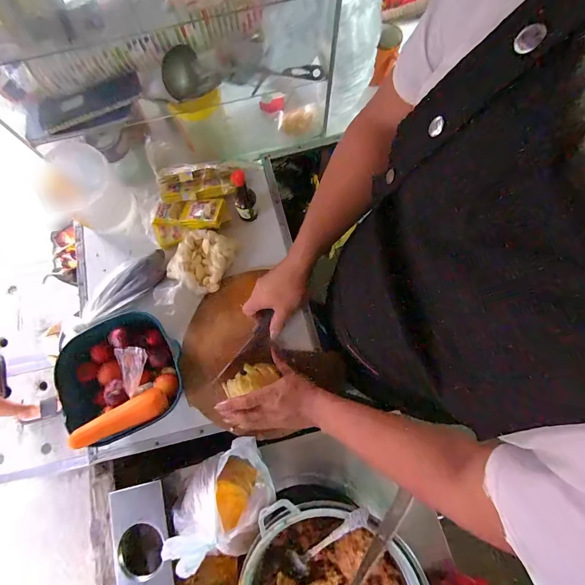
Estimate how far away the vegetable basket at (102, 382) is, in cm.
58.1
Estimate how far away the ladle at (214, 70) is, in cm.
59.1
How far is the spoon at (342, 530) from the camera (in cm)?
49.5
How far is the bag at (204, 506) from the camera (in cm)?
52.6
